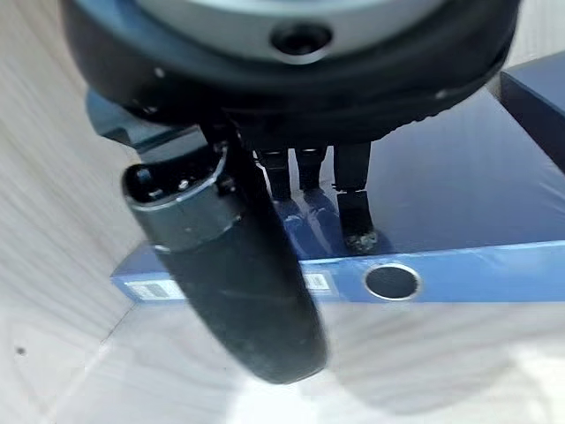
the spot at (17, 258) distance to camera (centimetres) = 18.9
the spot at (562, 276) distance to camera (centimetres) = 11.2
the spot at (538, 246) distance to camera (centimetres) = 10.7
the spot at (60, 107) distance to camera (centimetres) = 22.6
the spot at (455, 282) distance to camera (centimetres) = 12.9
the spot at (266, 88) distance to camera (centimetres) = 5.2
